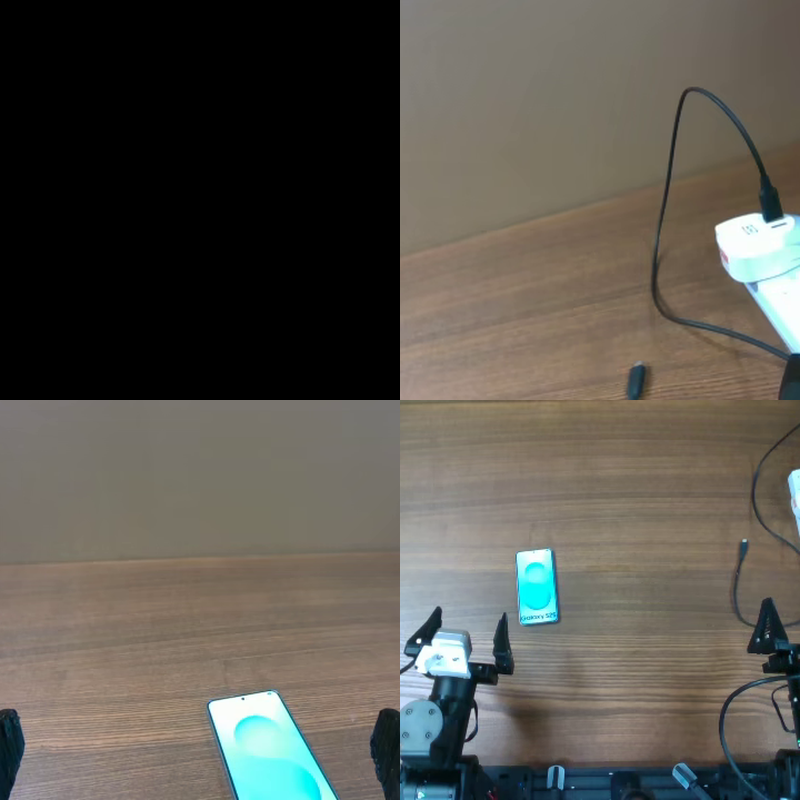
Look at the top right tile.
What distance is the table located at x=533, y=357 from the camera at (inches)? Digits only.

14.8

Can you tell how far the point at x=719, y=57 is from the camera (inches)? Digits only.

22.3

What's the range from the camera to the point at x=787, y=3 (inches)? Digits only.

21.5

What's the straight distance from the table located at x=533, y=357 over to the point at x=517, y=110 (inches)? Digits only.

13.0

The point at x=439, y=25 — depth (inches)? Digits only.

20.9

